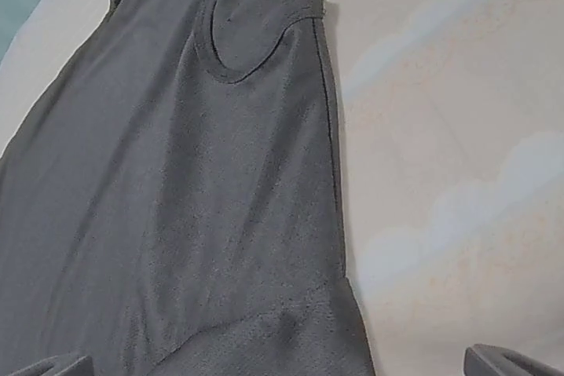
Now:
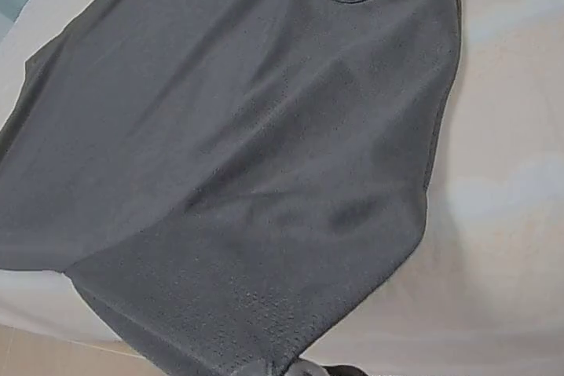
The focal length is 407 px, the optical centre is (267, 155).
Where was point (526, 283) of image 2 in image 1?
[478, 324]
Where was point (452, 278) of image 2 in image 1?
[400, 337]
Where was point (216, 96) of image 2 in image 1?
[142, 197]
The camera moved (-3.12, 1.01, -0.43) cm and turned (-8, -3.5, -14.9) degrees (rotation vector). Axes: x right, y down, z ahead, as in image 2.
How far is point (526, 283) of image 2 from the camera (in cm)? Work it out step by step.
Match in image 1: (478, 324)
Lens distortion: too large to triangulate
Depth ≈ 13.0 cm
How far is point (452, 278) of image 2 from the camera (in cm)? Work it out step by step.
Match in image 1: (400, 337)
Lens distortion: too large to triangulate
Depth ≈ 14.5 cm
